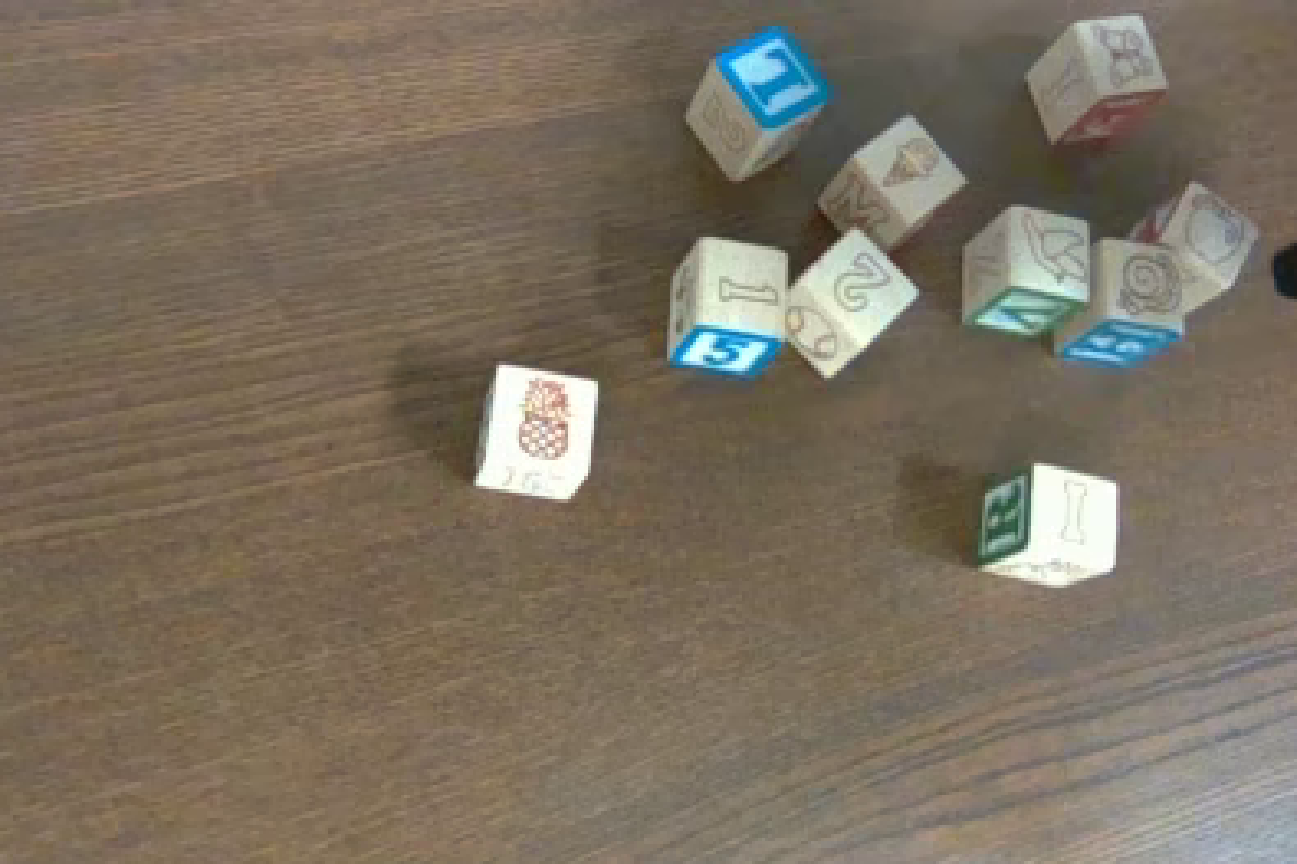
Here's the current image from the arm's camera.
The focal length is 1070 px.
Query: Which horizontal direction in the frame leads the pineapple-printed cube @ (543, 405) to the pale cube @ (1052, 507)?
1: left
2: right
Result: 2
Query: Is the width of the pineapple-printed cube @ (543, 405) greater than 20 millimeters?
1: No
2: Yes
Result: 2
